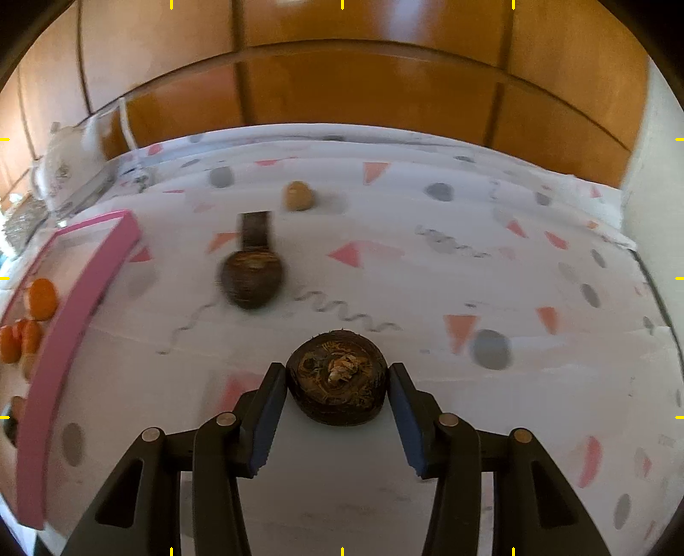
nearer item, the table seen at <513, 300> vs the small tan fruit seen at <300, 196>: the table
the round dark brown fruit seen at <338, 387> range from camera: 10.0 cm
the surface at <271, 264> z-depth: 15.5 cm
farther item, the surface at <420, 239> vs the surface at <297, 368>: the surface at <420, 239>
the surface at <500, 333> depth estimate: 14.7 cm
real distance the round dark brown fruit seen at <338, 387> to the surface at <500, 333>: 11.7 cm
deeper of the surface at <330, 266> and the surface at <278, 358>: the surface at <330, 266>
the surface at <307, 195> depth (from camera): 21.7 cm
